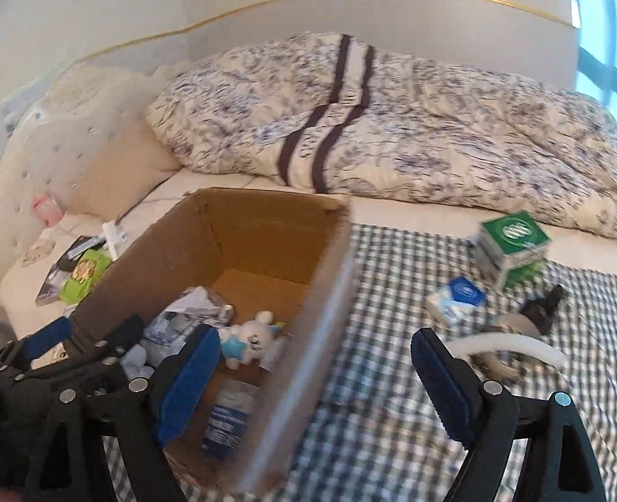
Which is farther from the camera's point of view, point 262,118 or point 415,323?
point 262,118

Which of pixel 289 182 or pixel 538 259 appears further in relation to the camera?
pixel 289 182

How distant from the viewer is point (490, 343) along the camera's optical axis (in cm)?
24.6

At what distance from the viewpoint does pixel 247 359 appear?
28.9 cm

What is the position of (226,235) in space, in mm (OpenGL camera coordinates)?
(-116, 22, -385)

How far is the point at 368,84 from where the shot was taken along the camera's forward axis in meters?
0.744

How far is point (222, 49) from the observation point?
1.176 meters

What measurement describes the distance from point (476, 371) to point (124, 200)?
0.871 metres

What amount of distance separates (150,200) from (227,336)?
592 mm

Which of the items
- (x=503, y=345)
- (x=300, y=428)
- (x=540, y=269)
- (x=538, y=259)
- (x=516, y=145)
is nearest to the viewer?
(x=300, y=428)

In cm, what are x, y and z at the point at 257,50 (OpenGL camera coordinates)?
(-18.4, 69.4, -77.0)

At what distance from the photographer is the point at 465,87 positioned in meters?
0.611

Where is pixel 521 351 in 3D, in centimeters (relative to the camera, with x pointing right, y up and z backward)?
(23.7, -11.2, -22.6)

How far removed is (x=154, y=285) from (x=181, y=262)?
0.178ft

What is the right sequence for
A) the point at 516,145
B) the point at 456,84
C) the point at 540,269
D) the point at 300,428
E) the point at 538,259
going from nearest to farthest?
the point at 300,428 → the point at 538,259 → the point at 540,269 → the point at 516,145 → the point at 456,84

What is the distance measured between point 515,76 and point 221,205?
923 millimetres

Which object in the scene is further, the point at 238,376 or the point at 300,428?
the point at 238,376

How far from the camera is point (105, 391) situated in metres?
0.092

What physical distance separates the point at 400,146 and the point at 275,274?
1.313ft

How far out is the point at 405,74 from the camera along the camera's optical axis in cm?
74.4

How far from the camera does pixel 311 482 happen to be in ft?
0.648

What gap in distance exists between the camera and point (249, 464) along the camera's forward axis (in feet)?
0.408

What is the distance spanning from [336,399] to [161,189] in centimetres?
74.4
